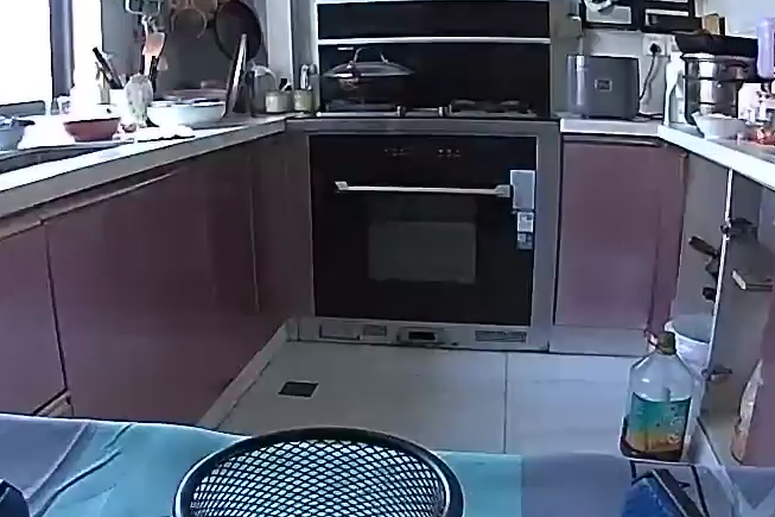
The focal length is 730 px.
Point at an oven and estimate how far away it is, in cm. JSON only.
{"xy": [426, 240], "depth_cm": 240.0}
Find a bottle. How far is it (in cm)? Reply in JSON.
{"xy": [658, 423], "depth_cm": 162.2}
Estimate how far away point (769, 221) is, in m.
1.30
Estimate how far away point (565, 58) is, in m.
2.54
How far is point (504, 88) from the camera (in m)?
2.55
